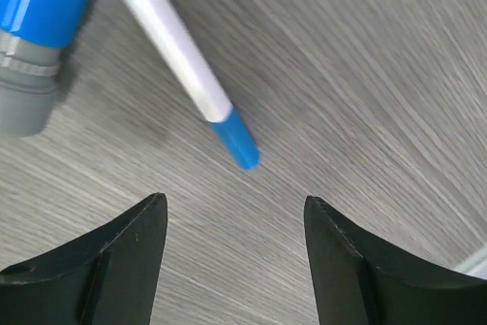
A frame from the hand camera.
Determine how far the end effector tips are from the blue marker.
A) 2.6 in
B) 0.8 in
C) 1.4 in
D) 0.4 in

A

